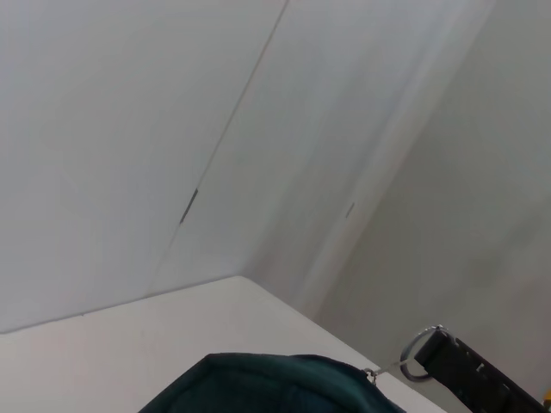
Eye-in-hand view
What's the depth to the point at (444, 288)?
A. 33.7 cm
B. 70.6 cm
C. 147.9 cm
C
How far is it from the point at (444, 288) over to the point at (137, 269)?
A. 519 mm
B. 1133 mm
B
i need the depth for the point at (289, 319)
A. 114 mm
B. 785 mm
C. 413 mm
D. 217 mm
B
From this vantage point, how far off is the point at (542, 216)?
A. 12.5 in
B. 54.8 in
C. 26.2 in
B
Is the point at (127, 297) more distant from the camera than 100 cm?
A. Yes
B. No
B
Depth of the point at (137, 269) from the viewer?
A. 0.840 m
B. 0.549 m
B
